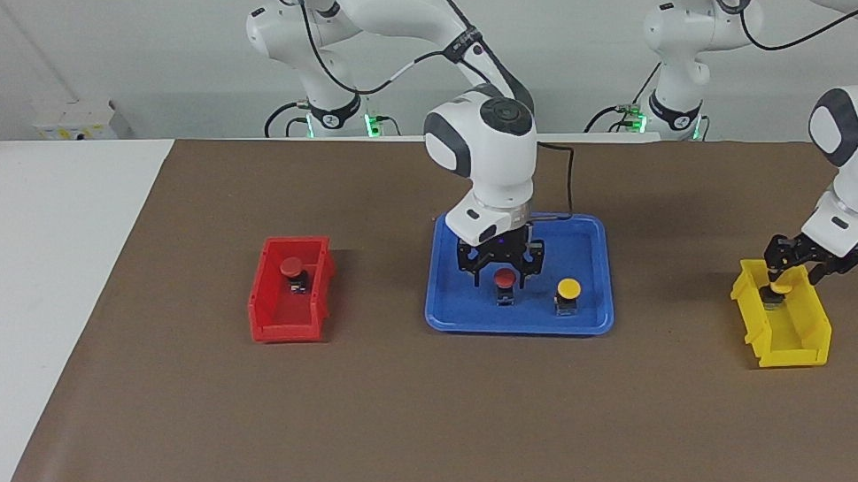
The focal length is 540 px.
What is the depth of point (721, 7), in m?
1.098
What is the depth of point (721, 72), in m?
1.861
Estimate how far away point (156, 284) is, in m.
1.005
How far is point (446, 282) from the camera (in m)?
1.013
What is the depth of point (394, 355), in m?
0.938
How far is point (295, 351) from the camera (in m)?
0.938
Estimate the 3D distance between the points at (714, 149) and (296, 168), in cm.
93.4
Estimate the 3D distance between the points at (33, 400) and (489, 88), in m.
0.886
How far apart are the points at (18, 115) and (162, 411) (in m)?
1.685
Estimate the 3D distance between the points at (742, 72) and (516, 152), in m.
1.493
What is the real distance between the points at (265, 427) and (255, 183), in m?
0.536
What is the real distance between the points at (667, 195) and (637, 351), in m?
0.377
